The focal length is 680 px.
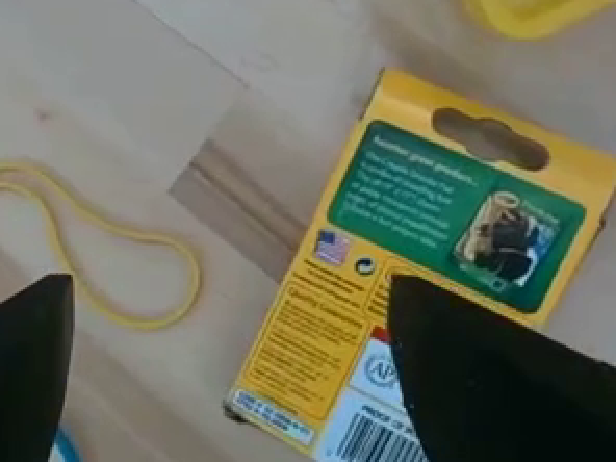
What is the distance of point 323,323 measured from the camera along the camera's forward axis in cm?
20.4

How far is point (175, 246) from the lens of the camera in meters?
0.217

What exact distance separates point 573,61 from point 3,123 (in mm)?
181

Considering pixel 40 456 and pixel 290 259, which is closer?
pixel 40 456

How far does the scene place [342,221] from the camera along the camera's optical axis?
0.203m

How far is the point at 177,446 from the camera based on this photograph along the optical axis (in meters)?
0.220

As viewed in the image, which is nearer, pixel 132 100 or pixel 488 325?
pixel 488 325

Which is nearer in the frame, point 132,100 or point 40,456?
point 40,456

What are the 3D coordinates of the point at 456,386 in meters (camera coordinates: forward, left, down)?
(0.091, -0.018, 0.019)

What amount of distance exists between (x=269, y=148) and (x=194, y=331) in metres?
0.064

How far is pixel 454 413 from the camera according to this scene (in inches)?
3.64

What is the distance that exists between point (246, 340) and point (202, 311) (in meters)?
0.017

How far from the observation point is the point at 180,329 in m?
0.218

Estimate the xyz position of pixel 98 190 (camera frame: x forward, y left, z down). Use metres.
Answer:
(0.216, 0.069, -0.013)

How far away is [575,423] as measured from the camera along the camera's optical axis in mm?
72

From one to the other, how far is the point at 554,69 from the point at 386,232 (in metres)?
0.070

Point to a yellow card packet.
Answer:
(440, 277)

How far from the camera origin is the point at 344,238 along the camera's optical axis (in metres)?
0.203
